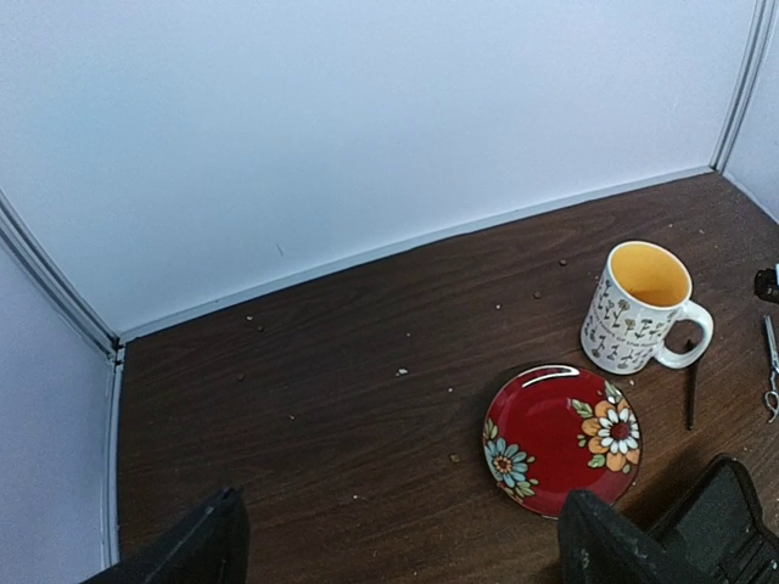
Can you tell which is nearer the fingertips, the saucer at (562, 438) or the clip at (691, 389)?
the saucer
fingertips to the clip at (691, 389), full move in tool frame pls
right by 12.7 inches, down by 6.0 inches, forward by 9.4 inches
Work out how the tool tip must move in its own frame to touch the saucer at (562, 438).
right by 6.0 inches, down by 7.0 inches, forward by 8.3 inches
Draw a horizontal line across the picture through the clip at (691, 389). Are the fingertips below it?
yes
